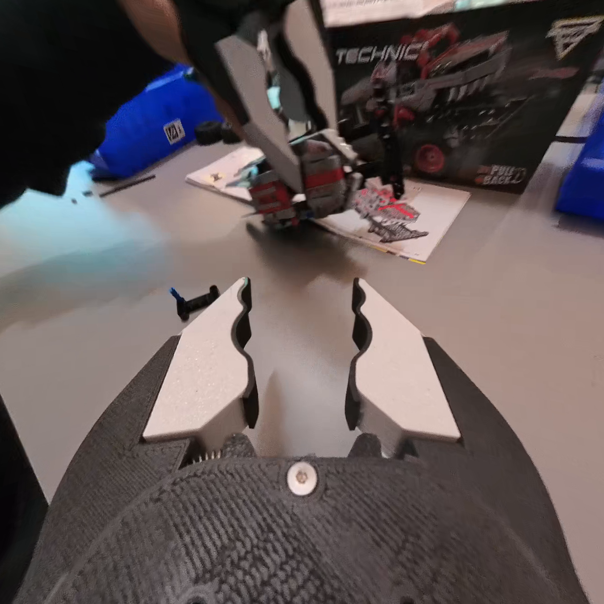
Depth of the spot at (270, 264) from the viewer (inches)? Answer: Roughly 10.3 inches
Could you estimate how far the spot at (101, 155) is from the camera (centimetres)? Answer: Roughly 40.9 centimetres
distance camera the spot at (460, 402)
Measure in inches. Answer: Roughly 2.7 inches
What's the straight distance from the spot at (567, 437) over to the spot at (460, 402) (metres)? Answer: Roughly 0.134 metres
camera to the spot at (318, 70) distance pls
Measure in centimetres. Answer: Roughly 18.0 centimetres
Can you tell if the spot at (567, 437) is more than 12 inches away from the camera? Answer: No
